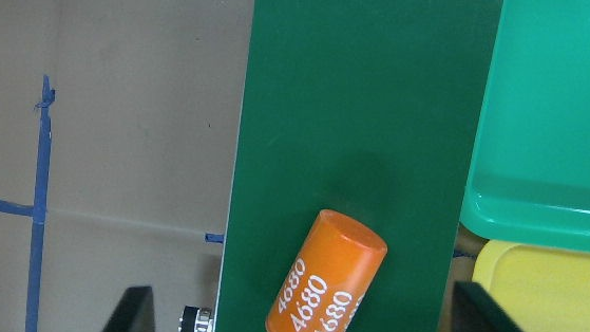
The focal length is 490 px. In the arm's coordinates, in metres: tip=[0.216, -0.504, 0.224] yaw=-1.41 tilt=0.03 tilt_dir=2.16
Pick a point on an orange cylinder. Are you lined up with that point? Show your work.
Orange cylinder: at (338, 261)
Spot straight below the gripper: (291, 185)
Offset right in the image ≈ 0.025 m
Offset up in the image ≈ -0.038 m
Image right, in the arm's axes = (cos(yaw), sin(yaw)) = (cos(-1.41), sin(-1.41)) = (0.160, -0.987)
Image up, in the arm's axes = (-sin(yaw), cos(yaw)) = (0.987, 0.160)
Move = offset right × image right + offset up × image up = 0.025 × (0.160, -0.987) + (-0.038) × (0.987, 0.160) = (-0.034, -0.031) m
Goal = tip + move = (0.216, -0.504) + (-0.034, -0.031) = (0.182, -0.535) m
Length of the move = √((-0.034)² + (-0.031)²) = 0.046 m
Lined up (within 0.02 m)? 0.046 ≥ 0.02, so no
